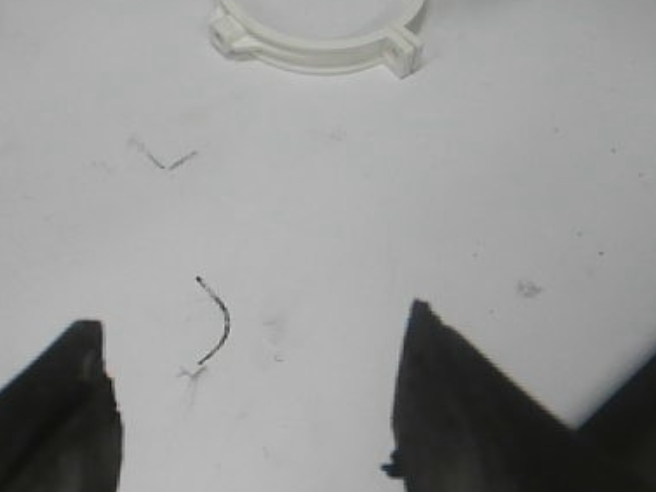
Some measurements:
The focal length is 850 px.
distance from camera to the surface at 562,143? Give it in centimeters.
44.1 cm.
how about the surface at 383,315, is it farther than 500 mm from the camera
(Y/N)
N.
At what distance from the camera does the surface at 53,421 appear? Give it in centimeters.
9.0 cm.
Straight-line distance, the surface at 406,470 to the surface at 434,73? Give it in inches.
14.3 in.
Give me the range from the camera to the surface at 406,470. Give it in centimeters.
12.0 cm.
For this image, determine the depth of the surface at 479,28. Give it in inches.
18.8 in.
